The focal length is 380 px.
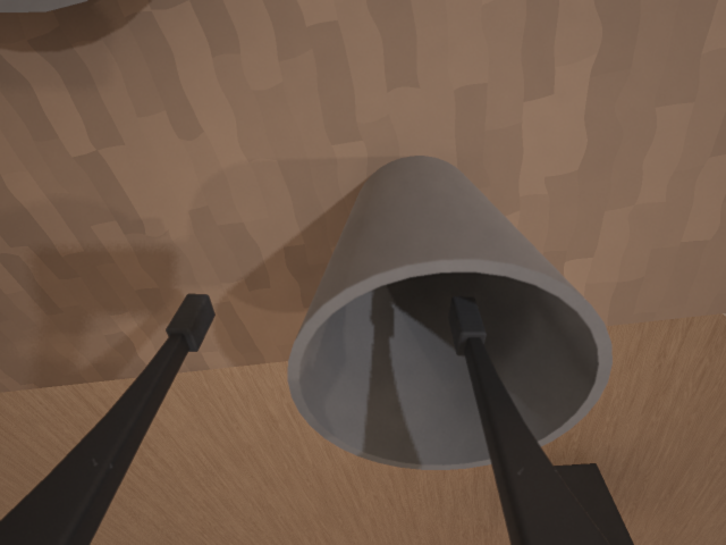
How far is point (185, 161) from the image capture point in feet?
0.54

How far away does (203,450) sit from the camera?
6.019 feet

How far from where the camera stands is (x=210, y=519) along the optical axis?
7.492 feet

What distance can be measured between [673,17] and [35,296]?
0.32 meters

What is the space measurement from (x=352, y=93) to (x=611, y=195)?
12.1cm

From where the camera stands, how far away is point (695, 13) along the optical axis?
0.424 ft

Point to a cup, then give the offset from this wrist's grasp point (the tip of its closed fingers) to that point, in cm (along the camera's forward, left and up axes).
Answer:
[402, 337], offset (3.8, -2.6, -1.6)

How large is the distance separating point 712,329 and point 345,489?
1745 millimetres

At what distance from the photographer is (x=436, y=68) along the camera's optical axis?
0.14m

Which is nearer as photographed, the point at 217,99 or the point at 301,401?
the point at 301,401

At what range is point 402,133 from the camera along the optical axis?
15.6cm

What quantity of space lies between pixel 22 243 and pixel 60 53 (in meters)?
0.10

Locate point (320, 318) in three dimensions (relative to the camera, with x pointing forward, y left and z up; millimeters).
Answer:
(85, 9, -10)

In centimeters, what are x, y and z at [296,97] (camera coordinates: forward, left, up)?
(14.9, 2.6, 6.8)

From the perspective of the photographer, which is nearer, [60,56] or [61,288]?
[60,56]

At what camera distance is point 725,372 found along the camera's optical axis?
1.40 metres

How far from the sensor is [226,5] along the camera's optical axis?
0.435 feet

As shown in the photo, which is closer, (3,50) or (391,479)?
(3,50)
